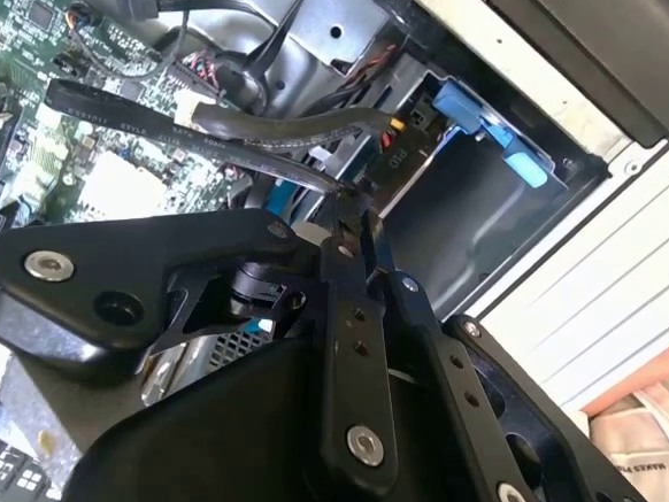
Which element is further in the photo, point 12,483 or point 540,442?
point 12,483

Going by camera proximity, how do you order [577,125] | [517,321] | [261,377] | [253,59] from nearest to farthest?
[261,377]
[577,125]
[253,59]
[517,321]

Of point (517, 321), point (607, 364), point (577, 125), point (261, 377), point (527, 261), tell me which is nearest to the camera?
point (261, 377)

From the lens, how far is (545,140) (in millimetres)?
149

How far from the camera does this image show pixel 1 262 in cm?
6.5

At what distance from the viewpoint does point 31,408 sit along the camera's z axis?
6.4 cm

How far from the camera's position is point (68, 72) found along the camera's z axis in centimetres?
26.8

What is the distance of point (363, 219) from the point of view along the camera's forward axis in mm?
149

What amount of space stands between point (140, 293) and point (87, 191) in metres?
0.263

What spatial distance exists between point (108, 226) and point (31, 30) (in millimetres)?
252

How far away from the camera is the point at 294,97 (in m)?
0.287

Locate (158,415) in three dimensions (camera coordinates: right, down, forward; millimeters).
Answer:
(-24, 23, 62)

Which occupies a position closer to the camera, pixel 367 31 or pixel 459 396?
pixel 459 396

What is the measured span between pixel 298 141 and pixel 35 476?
0.338 meters

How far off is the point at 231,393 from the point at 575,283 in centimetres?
36.0

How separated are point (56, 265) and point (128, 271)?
10 mm

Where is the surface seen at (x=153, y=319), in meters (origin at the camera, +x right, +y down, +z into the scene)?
(-0.028, 0.011, 0.070)

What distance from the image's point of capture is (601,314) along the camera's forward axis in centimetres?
38.0

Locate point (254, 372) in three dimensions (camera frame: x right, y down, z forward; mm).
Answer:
(-13, 20, 76)

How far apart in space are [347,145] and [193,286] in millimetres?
113

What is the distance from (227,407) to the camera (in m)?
0.068

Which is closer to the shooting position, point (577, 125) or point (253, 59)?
point (577, 125)

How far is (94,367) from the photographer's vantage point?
65 mm
